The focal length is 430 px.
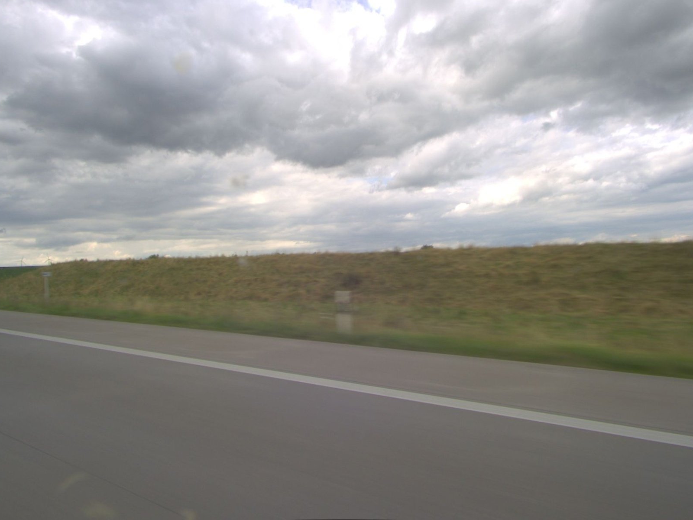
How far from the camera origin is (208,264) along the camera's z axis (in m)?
44.7

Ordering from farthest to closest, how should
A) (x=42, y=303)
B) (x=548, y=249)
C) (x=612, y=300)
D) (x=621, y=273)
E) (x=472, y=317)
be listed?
(x=548, y=249)
(x=621, y=273)
(x=612, y=300)
(x=472, y=317)
(x=42, y=303)

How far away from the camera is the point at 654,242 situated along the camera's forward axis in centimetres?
2804

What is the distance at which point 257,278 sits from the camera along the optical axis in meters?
37.1

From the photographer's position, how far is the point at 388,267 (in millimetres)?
33345

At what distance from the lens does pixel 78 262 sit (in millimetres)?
57999

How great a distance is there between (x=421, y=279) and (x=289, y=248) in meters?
14.8

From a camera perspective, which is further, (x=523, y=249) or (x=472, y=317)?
(x=523, y=249)

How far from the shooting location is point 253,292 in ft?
112

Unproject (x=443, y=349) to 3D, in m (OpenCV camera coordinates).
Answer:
(1.81, 1.59, 7.91)

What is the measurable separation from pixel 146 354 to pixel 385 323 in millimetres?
12226

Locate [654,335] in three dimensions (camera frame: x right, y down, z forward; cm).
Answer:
(1169, 276, 1621)

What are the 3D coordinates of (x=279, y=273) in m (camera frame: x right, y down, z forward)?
(-5.91, 1.14, 37.52)

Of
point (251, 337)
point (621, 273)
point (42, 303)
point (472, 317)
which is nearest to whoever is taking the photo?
point (251, 337)

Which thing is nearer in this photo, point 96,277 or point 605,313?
point 605,313

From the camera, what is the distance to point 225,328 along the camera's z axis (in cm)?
1096

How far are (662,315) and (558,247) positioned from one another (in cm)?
914

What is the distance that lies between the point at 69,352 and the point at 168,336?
7.40ft

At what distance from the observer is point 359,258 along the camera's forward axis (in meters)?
36.2

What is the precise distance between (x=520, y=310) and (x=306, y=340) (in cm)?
1841

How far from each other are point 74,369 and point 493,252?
2874 cm

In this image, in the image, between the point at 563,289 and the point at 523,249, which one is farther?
the point at 523,249

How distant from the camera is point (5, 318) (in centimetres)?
1372
